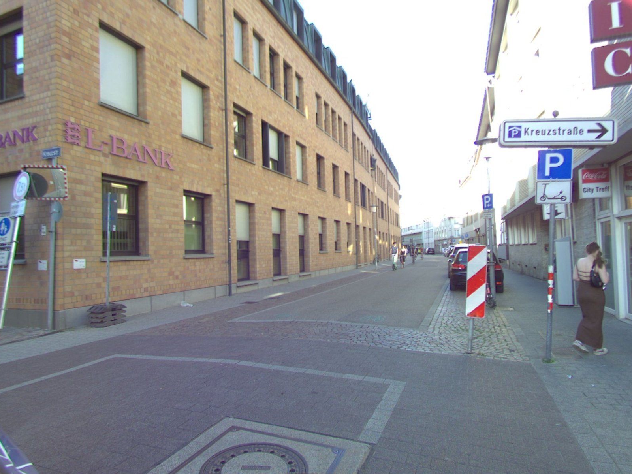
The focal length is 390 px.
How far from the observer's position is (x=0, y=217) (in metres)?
8.07

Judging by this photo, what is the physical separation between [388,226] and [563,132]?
4800 cm

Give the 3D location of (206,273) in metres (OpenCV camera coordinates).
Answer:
(-3.70, 1.21, 13.18)

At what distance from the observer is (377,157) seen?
153 feet

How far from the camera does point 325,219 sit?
24.9 m

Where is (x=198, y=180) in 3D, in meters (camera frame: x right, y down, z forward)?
(-3.93, -1.82, 12.99)

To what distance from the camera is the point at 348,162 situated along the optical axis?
30.9 metres

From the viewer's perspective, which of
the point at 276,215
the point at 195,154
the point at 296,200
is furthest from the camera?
the point at 296,200

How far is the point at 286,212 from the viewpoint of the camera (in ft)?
63.6

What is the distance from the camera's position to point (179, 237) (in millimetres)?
12009

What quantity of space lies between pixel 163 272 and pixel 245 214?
219 inches

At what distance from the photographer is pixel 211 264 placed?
44.3 ft

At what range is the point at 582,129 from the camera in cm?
532

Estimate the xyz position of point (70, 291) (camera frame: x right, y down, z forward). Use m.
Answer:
(-5.46, 1.19, 8.60)

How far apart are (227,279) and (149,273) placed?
3.77m

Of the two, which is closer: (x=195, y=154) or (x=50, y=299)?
(x=50, y=299)

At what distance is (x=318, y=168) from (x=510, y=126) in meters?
20.0

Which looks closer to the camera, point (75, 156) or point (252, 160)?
point (75, 156)

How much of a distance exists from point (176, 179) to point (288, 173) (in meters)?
8.72

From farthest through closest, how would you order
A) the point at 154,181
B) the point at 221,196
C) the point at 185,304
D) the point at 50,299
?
the point at 221,196, the point at 185,304, the point at 154,181, the point at 50,299

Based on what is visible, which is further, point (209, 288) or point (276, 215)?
point (276, 215)

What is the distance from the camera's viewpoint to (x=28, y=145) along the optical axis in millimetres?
8778

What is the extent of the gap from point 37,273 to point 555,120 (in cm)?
1019
